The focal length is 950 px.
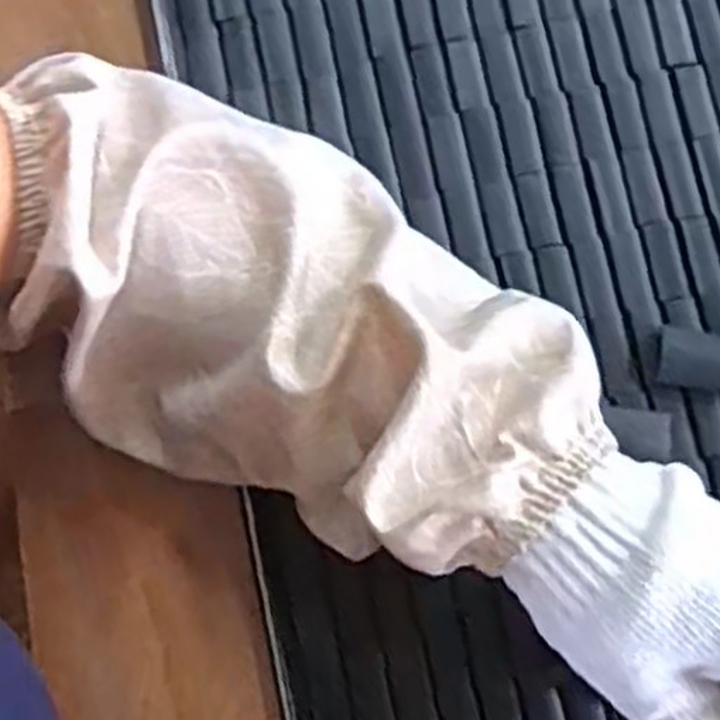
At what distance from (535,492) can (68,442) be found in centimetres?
20.5

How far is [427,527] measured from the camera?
0.275 m

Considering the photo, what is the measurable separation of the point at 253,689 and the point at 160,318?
15.2 cm

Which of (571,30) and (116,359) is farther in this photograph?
(571,30)

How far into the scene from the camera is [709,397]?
0.365m

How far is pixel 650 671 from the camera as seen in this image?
0.276 m

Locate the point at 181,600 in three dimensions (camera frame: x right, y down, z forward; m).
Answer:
(-0.067, 0.091, 0.383)

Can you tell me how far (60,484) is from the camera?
0.394 meters

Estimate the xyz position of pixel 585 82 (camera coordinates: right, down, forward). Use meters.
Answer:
(0.095, -0.116, 0.382)

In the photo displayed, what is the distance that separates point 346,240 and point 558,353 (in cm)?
8.4

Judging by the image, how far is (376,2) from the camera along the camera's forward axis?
38.9 centimetres

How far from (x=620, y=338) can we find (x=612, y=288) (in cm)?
2.0

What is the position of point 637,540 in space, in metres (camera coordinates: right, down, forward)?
(0.081, 0.052, 0.276)

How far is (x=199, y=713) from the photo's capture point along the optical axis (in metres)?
0.378

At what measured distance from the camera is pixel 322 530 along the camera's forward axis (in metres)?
0.334

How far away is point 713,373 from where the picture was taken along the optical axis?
364mm

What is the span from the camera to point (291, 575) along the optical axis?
14.94 inches

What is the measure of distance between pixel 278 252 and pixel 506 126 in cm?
12.8

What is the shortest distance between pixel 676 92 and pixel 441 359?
0.185m
